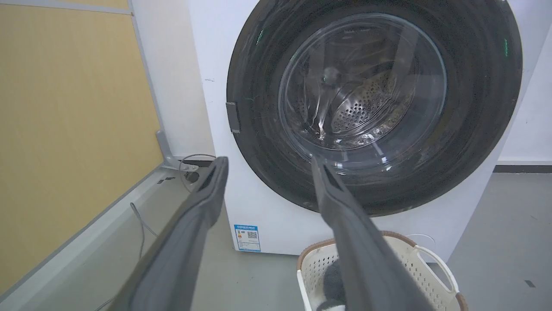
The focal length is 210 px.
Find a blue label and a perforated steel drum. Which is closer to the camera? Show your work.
Blue label: pixel (247, 236), depth ≈ 61.9 cm
Perforated steel drum: pixel (362, 108), depth ≈ 45.9 cm
Compare the depths: 45.9 < 61.9
Closer to the camera: perforated steel drum
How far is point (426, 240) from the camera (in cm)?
53.8
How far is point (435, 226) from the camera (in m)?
0.515
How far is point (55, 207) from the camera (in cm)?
63.4
